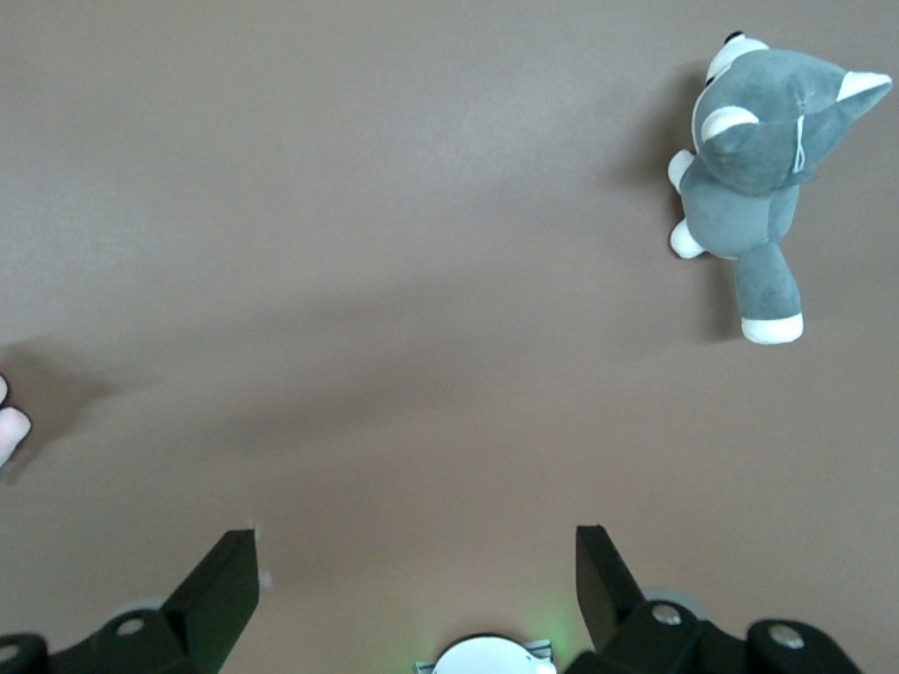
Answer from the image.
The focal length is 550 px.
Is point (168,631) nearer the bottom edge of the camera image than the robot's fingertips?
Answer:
Yes
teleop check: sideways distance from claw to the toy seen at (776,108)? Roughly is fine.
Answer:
Right by 0.26 m
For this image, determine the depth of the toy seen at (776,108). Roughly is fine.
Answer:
Approximately 0.41 m
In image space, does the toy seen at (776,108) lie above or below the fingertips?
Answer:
Above
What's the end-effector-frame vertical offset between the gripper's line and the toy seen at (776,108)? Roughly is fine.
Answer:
Up by 0.21 m
